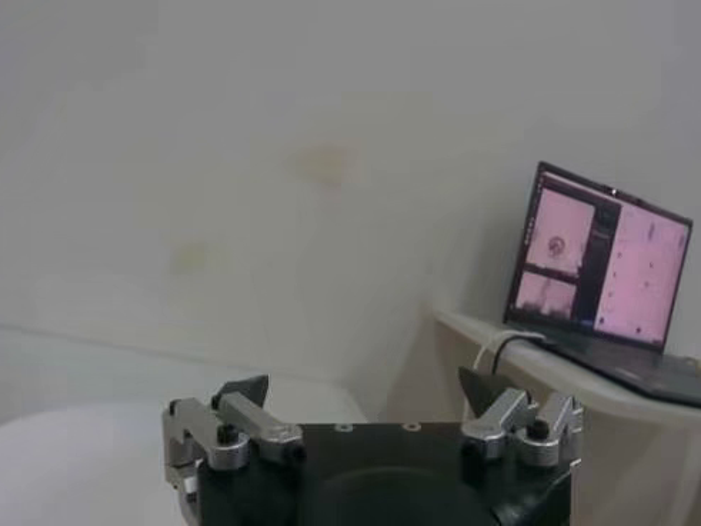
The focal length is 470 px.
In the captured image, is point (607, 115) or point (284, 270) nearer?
point (284, 270)

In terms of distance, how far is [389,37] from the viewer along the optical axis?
70.7 cm

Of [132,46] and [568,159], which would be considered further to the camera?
[568,159]

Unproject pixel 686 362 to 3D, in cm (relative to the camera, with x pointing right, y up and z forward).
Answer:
(59.8, -17.7, 84.0)

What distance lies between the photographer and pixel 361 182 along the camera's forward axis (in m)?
0.722

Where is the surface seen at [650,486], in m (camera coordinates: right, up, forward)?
(0.593, -0.442, 0.928)

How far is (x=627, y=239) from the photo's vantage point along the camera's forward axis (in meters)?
0.789

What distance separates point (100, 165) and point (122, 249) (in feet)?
0.375

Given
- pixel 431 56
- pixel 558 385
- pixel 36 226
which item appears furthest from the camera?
pixel 431 56

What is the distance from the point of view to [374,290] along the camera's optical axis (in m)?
0.746

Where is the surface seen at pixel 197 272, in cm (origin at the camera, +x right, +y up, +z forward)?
(-21.9, -1.4, 67.5)

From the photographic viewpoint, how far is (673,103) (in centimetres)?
84.9

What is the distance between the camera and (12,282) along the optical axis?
61.2 centimetres

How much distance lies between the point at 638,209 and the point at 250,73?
2.169 feet

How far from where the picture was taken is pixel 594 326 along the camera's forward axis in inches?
30.50

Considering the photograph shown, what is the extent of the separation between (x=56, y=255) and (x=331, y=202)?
38.3 cm

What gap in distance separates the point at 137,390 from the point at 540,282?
581 millimetres

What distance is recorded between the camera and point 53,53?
590 millimetres

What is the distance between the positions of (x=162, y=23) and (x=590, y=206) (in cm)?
68.4

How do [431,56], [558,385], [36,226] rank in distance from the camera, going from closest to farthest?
1. [558,385]
2. [36,226]
3. [431,56]

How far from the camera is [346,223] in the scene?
0.723 meters

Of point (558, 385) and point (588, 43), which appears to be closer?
point (558, 385)

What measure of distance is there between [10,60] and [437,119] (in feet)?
1.894
